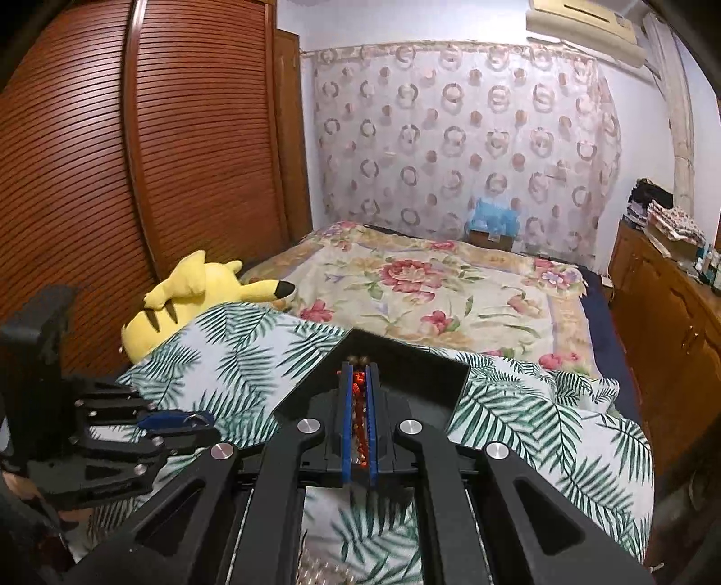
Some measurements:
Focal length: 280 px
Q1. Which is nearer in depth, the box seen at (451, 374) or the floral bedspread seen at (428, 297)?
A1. The box is closer.

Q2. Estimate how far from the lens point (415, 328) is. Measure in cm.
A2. Estimated at 80.1 centimeters.

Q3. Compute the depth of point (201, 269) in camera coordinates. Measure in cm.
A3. 65.8 centimeters from the camera.

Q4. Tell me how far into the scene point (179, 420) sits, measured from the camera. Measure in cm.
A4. Around 15.4 centimeters.

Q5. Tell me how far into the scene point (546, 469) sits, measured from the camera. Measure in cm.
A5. The camera is 18.0 centimeters from point (546, 469).

